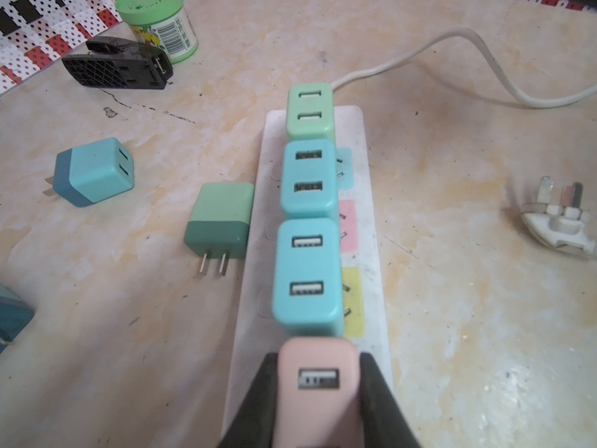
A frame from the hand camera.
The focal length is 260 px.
(1) The pink charger near column 317, row 417 vs the power strip near column 348, row 125: is the first one nearer the camera?
Solution: yep
(2) Distance, the power strip near column 348, row 125 to the pink charger near column 317, row 417?
Solution: It's about 17.2 cm.
(3) Let me know the depth of the spot at column 277, row 432.
Solution: It's 7.3 cm away.
(4) the spot at column 450, row 48 or the spot at column 517, row 249 nearer to camera
Solution: The spot at column 517, row 249 is the nearer one.
(5) What distance is the spot at column 137, row 254 from the camera at?
Solution: Depth: 20.2 cm.
(6) How far away does the spot at column 103, row 75 sit from the point where this was shot?
Solution: The depth is 30.1 cm.
(7) which is deeper the spot at column 432, row 74 or the spot at column 401, row 142
Solution: The spot at column 432, row 74, I'd say.
(8) Report the point-to-point distance between the spot at column 450, row 48 and the spot at column 432, row 74.
Solution: It comes to 5.0 cm.
